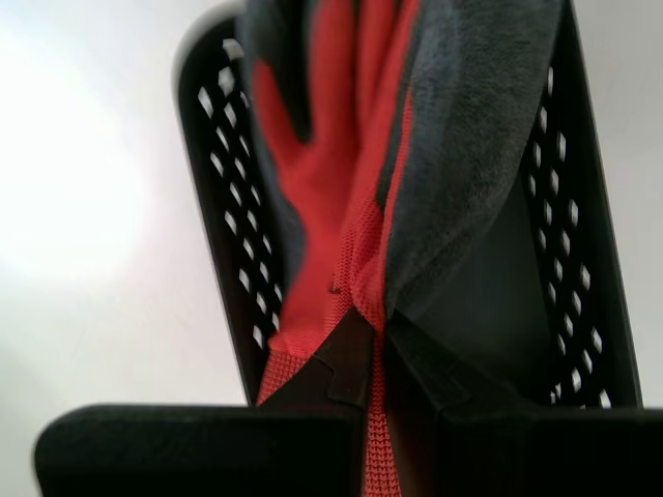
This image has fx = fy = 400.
Question: Camera distance of point (110, 130), in centimeters? Answer in JSON.
Answer: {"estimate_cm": 20.5}

Question: Does point (99, 32) or point (380, 373) sit farther from the camera? Answer in JSON.
Answer: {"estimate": "point (99, 32)"}

Question: What distance is point (632, 65) from the camera at, in centimeters? Answer in JSON.
Answer: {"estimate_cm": 16.4}

Question: How far away does point (243, 317) sit from the point where this was shot, in centimeters? Answer in JSON.
Answer: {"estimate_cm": 15.2}

Question: Checking: how far is point (215, 38) from my camera right now, in centimeters? Answer in JSON.
Answer: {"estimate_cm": 14.5}

Question: how far point (215, 38) from point (631, 135)
(in centimeters) Answer in JSON.
Answer: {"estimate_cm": 17.1}

Question: Guess how far point (631, 135) is from the lens. (in centimeters) Answer in JSON.
Answer: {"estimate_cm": 16.7}

Question: how far is point (110, 130) from point (99, 32) in real life
(in centimeters) Answer in JSON.
Answer: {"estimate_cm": 4.8}

